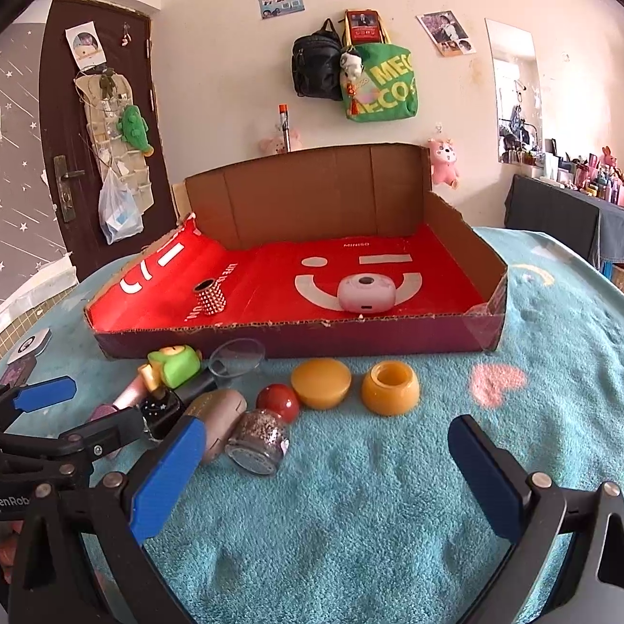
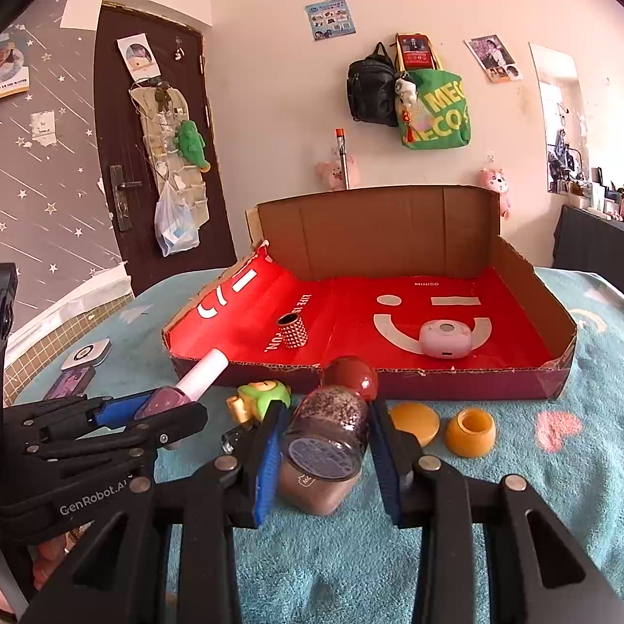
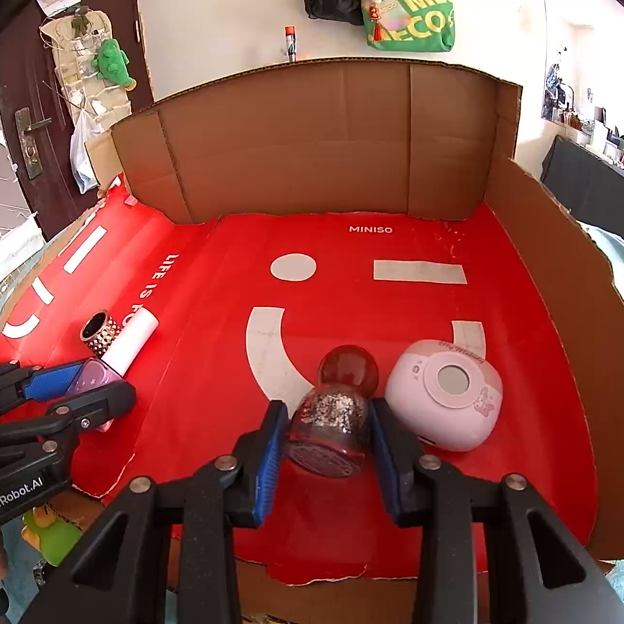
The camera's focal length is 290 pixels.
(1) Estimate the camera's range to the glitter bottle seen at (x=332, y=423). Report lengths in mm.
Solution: That's 98 mm.
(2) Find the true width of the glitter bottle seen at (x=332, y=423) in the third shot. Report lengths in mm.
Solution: 26 mm or so.
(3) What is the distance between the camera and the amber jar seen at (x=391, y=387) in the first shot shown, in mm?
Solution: Maybe 166 mm.
